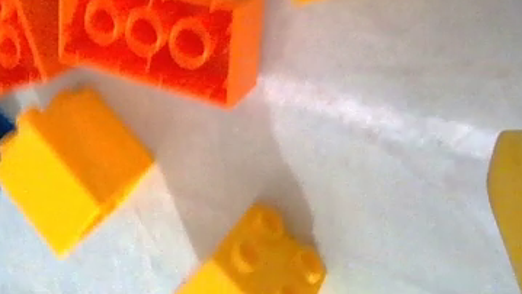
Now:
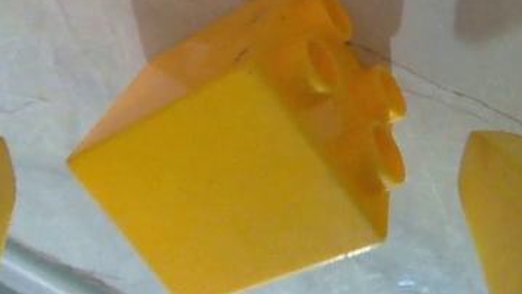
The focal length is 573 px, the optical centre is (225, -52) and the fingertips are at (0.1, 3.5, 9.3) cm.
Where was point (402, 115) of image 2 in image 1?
[315, 275]
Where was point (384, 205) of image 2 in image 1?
out of view
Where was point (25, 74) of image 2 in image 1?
[137, 275]
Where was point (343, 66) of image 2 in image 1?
[274, 251]
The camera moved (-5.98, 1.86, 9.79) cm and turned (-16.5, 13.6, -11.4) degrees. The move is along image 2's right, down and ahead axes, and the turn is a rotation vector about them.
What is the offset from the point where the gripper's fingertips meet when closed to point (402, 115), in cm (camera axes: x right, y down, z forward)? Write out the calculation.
Same point in image 1: (315, 275)
Lens distortion: small
With the camera's turn undone = (315, 275) rotated by (16.5, -13.6, 11.4) degrees = (132, 80)
Disparity in x = 132 - 402 = -270 px
Pixels from centre = 132 - 225 = -93 px
Depth = (focal length · move right - pixels from centre · move ahead) / disparity = (573 · (-5.98) - (-93) · 9.79) / (-270) = (-3426.54 - (-910.47)) / (-270) = -2516.07 / (-270) = 9.3 cm
Right of the camera = (x - centre x) · depth / focal length = (402 - 225) · 9.3 / 573 = 2.9 cm
Down from the camera = (y - centre y) · depth / focal length = (115 - (-52)) · 9.3 / 573 = 2.7 cm
Offset = (right, down, depth) - fingertips = (2.9, 2.7, 9.3) - (0.1, 3.5, 9.3) = (2.8, -0.8, 0.0) cm
Would closing now pinch that exact spot? maybe
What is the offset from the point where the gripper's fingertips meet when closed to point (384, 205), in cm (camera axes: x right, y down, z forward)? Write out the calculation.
Same point in image 1: out of view, so can't triangulate
Depth ≈ 7.9 cm
Right of the camera = (x - centre x) · depth / focal length = (384 - 225) · 7.9 / 573 = 2.2 cm
Down from the camera = (y - centre y) · depth / focal length = (205 - (-52)) · 7.9 / 573 = 3.5 cm
Offset = (right, down, depth) - fingertips = (2.2, 3.5, 7.9) - (0.1, 3.5, 9.3) = (2.1, 0.0, -1.4) cm
Would closing now pinch that exact spot? maybe
